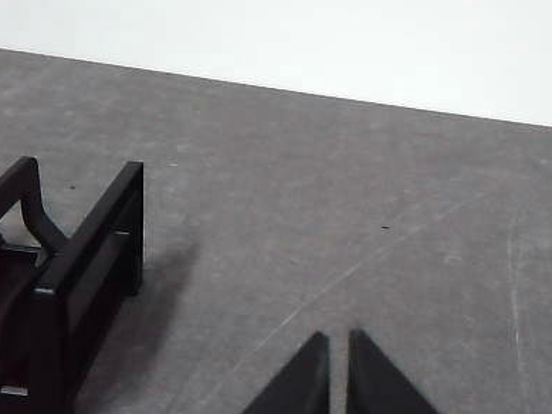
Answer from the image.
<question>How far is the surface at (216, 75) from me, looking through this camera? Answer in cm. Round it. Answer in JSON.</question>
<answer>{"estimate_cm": 73}</answer>
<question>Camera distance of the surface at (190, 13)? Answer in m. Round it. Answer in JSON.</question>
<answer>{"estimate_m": 0.71}</answer>
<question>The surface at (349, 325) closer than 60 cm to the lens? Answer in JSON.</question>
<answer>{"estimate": true}</answer>
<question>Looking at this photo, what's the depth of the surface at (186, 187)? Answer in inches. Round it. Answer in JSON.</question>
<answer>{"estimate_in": 19}</answer>
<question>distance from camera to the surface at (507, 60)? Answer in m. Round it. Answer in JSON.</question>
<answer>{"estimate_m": 0.69}</answer>
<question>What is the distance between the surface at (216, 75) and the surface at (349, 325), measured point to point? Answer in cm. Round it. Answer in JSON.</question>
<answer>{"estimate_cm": 44}</answer>
